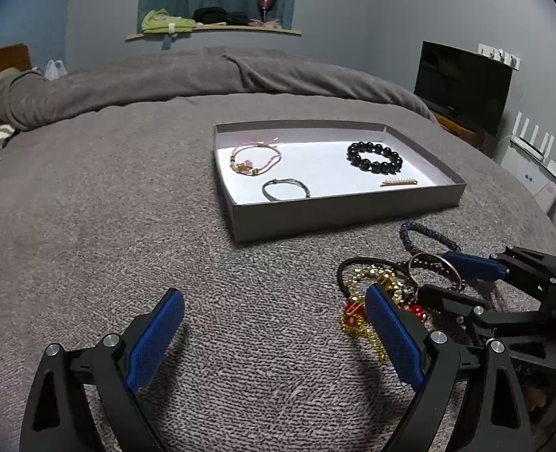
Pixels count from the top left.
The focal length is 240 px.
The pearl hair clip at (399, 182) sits 27 centimeters from the camera.
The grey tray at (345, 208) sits 19 centimeters from the camera.
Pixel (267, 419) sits 9 centimeters from the camera.
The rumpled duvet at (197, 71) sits 58 centimeters from the camera.
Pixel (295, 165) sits 29 centimeters from the camera.
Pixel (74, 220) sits 18 centimeters from the camera.
